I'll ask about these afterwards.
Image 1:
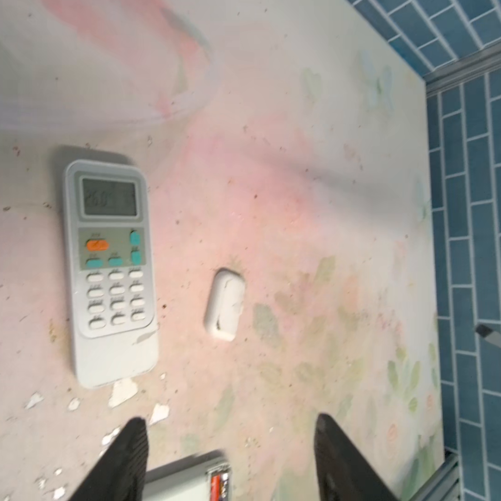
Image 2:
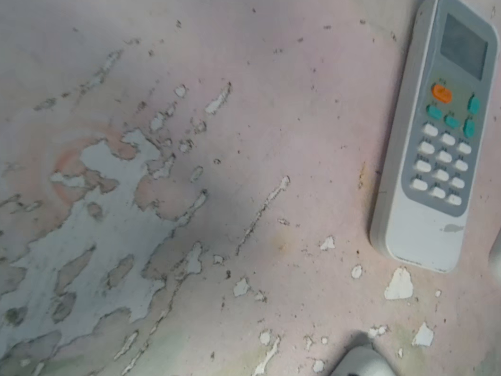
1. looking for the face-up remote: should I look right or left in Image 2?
right
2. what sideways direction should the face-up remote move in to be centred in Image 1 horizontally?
right
